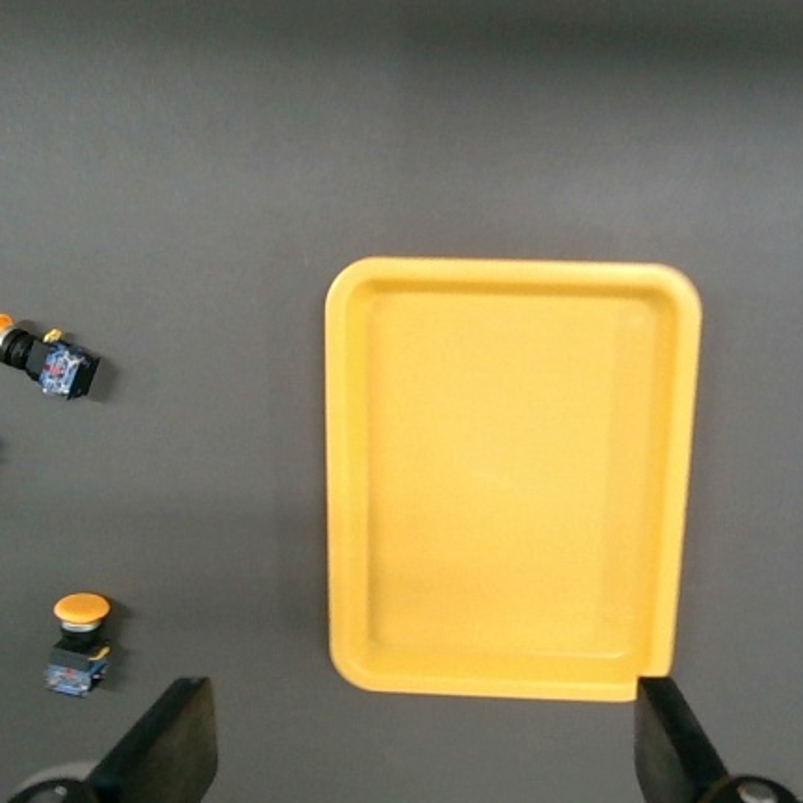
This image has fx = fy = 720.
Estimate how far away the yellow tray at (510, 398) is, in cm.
55.3
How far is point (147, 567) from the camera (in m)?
0.60
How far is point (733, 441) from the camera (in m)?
0.55
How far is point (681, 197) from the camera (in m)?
0.52
